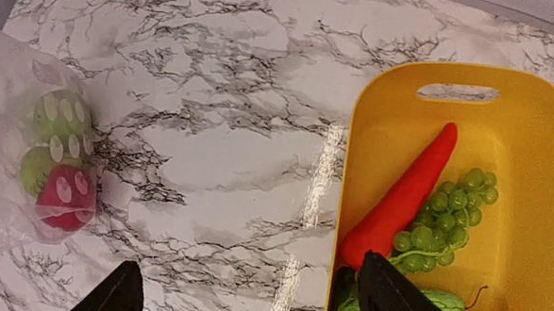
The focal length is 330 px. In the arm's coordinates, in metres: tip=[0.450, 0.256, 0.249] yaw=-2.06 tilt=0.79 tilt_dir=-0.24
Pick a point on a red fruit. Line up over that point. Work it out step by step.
Red fruit: at (68, 190)
Going straight down, the gripper lands at: (301, 232)
Error right in the picture ≈ -0.233 m
Error up in the picture ≈ 0.037 m
Picture right, in the arm's axes = (cos(yaw), sin(yaw)) = (cos(-2.06), sin(-2.06)) = (-0.470, -0.883)
Picture up, in the arm's axes = (-sin(yaw), cos(yaw)) = (0.883, -0.470)
Move = error right * picture right + error up * picture up = -0.233 * (-0.470, -0.883) + 0.037 * (0.883, -0.470) = (0.142, 0.188) m
Target = tip + move = (0.450, 0.256) + (0.142, 0.188) = (0.592, 0.444) m
Length of the move = sqrt(0.142^2 + 0.188^2) = 0.236 m
Lined up before the move (within 0.02 m)? 0.236 >= 0.02, so no
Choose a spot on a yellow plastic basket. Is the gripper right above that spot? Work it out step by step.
Yellow plastic basket: at (507, 132)
Going straight down, the gripper lands at: (301, 232)
Error right in the picture ≈ 0.227 m
Error up in the picture ≈ 0.079 m
Picture right, in the arm's axes = (cos(yaw), sin(yaw)) = (cos(-2.06), sin(-2.06)) = (-0.470, -0.883)
Picture up, in the arm's axes = (-sin(yaw), cos(yaw)) = (0.883, -0.470)
Move = error right * picture right + error up * picture up = 0.227 * (-0.470, -0.883) + 0.079 * (0.883, -0.470) = (-0.037, -0.238) m
Target = tip + move = (0.450, 0.256) + (-0.037, -0.238) = (0.413, 0.018) m
Length of the move = sqrt((-0.037)^2 + (-0.238)^2) = 0.241 m
Lined up (within 0.02 m)? 0.241 >= 0.02, so no
